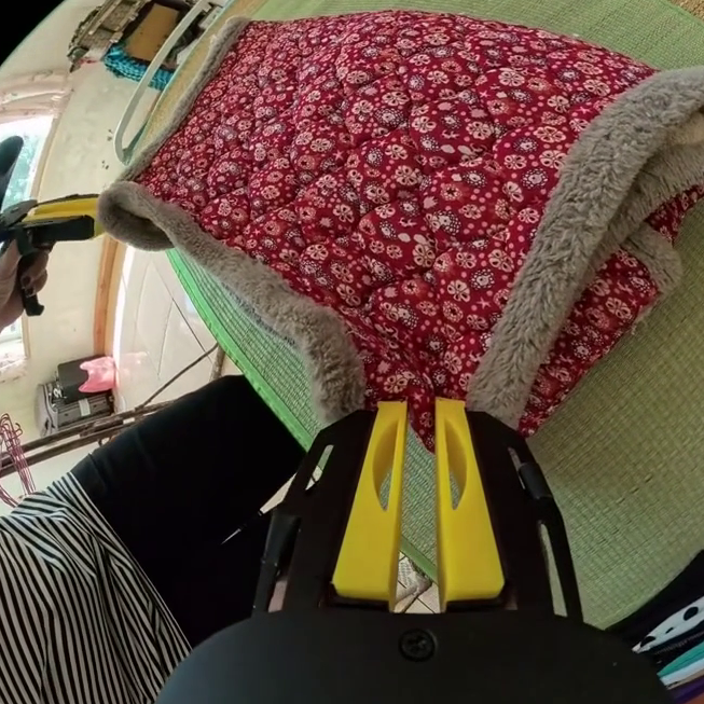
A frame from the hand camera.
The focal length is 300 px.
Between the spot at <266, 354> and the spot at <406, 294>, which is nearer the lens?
The spot at <406, 294> is closer to the camera.

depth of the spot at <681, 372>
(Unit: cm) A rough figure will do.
Depth: 11 cm.

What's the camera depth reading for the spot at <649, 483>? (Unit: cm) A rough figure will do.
Roughly 12 cm.

